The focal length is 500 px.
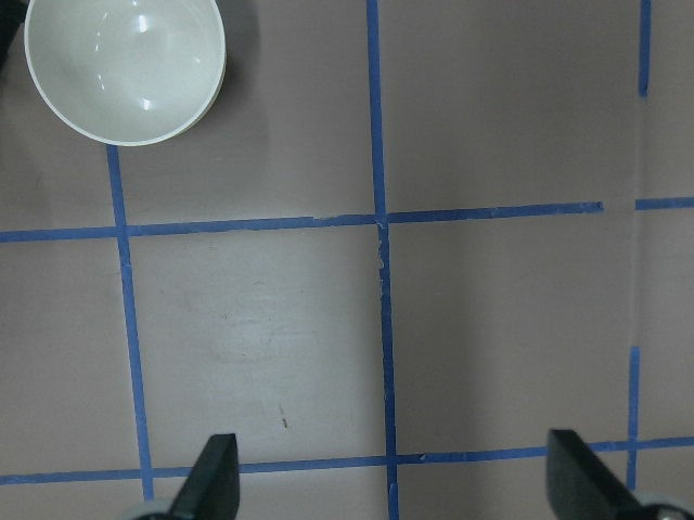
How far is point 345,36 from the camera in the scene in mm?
443

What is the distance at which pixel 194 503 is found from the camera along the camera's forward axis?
0.11 meters

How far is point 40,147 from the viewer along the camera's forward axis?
17.78 inches

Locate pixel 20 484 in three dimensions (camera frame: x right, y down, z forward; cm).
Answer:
(-32.4, 21.9, 49.0)

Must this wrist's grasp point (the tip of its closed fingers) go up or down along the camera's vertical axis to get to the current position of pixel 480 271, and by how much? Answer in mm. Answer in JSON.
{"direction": "up", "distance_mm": 49}

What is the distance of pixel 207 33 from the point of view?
16.92 inches

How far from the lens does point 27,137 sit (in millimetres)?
450

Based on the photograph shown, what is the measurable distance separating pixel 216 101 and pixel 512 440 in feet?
1.40

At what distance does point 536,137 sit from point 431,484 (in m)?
0.35

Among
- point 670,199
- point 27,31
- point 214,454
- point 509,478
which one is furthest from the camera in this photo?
point 509,478

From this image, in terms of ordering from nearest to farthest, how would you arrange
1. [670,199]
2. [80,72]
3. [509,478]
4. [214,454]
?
[214,454]
[80,72]
[670,199]
[509,478]

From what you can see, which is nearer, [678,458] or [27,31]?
[27,31]

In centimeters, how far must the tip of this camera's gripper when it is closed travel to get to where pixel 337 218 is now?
31.9

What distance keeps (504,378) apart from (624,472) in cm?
16.0

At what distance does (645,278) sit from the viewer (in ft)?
1.56

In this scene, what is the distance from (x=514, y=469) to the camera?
500 millimetres

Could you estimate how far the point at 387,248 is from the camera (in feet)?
1.54

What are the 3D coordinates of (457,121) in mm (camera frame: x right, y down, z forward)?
(97, -127, 454)

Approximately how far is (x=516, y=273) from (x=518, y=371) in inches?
3.77

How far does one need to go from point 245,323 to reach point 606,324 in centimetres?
34.5

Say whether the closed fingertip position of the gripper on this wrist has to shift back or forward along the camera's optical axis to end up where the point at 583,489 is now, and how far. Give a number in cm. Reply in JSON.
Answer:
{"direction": "back", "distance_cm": 4.0}

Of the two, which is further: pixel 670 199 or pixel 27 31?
pixel 670 199

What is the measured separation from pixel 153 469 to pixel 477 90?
1.551 feet

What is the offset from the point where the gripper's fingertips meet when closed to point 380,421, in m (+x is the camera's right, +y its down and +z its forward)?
(0.017, 0.099, 0.330)

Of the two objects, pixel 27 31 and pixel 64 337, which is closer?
pixel 27 31

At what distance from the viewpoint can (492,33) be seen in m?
0.45

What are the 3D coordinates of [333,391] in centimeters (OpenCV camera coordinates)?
(-1.6, 12.5, 48.5)
